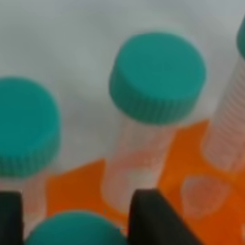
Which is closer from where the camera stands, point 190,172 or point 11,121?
point 11,121

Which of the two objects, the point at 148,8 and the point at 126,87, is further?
the point at 148,8

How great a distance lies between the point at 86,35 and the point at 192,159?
4.95 inches

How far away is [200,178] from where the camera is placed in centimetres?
20.7

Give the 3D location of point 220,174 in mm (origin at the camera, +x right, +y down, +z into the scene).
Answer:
(31, 17, 208)

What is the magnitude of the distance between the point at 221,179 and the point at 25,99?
0.309 ft

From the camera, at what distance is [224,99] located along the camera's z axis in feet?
0.621

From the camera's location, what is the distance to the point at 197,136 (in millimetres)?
212

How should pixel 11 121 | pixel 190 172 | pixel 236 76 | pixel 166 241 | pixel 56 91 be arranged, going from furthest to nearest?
pixel 56 91, pixel 190 172, pixel 236 76, pixel 11 121, pixel 166 241

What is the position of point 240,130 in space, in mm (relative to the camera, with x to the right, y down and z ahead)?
(35, 2, 191)

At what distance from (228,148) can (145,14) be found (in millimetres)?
142

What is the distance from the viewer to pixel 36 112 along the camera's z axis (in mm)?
132

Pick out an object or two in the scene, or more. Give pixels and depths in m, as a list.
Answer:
- back-row tubes (157, 76): 0.143 m

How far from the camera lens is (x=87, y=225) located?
107mm

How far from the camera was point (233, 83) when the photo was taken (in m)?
0.180

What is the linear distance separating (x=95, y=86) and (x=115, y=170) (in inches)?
4.79

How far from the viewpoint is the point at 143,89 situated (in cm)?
14.1

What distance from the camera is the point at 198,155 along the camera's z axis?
209mm
